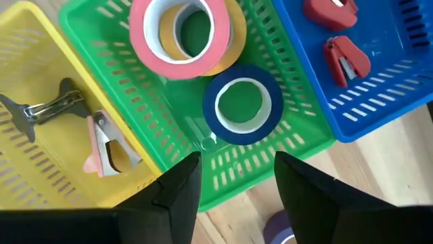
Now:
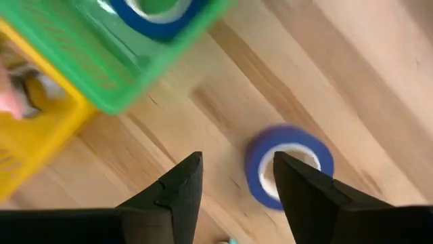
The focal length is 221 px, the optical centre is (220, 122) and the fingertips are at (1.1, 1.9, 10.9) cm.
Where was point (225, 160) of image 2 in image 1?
[251, 223]
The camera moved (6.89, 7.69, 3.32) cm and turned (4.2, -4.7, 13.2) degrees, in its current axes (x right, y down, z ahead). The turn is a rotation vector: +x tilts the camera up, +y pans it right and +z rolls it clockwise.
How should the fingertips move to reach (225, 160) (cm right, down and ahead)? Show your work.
Same point in image 1: (251, 223)
Lens distortion: small
Without the rotation = (251, 223) rotated by (-4.2, 4.7, -13.2) degrees = (297, 233)
Parallax in y = 233 - 160 = 73 px
Pixels from centre = 233 - 122 = 111 px
Depth = (focal length * move down - pixels from centre * move ahead) / parallax = (221 * 7.69 - 111 * 3.32) / 73 = (1699.49 - 368.52) / 73 = 1330.97 / 73 = 18.2 cm
Right of the camera = (x - centre x) * depth / focal length = (225 - 220) * 18.2 / 221 = 0.4 cm
Down from the camera = (y - centre y) * depth / focal length = (160 - 122) * 18.2 / 221 = 3.1 cm
From the fingertips = (right, down, depth) - fingertips = (0.4, 3.1, 18.2) - (1.1, 1.9, 10.9) = (-0.7, 1.2, 7.3) cm
Between the fingers? no
